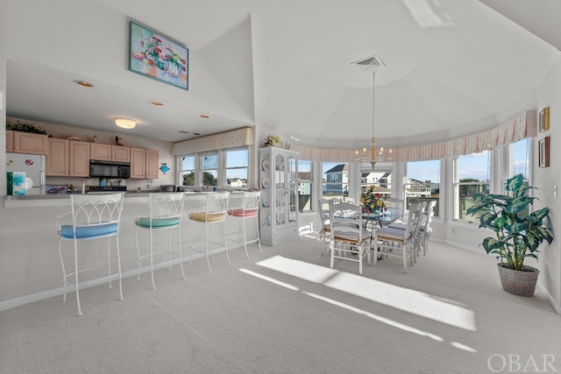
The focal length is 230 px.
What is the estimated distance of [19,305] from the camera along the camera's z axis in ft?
7.50

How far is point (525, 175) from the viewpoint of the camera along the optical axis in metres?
3.38

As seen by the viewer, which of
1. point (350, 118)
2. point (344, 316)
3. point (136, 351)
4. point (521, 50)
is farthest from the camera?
point (350, 118)

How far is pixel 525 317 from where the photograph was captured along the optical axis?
85.0 inches

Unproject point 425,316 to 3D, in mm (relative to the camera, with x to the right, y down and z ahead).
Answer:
(1339, 1197, 2164)

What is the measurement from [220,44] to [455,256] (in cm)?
519

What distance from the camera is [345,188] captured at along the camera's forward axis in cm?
633

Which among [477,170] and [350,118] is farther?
[350,118]

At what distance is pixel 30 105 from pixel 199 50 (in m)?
2.74

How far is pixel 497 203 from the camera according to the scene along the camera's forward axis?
271cm

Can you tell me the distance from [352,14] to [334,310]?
11.2ft

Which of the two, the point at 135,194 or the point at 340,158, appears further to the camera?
the point at 340,158

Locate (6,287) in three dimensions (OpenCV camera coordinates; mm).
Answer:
(-2608, 960, 2232)

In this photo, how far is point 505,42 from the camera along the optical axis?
271 cm

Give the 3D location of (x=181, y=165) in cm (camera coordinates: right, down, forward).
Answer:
(-275, -59, 653)

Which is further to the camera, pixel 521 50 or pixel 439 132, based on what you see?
pixel 439 132

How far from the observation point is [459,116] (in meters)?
4.57

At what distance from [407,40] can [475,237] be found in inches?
145

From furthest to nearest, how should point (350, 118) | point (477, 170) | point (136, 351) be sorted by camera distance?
point (350, 118)
point (477, 170)
point (136, 351)

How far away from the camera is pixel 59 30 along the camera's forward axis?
2412 millimetres

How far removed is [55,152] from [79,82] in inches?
102

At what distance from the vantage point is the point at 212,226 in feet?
13.5

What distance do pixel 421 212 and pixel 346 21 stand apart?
2.86 metres
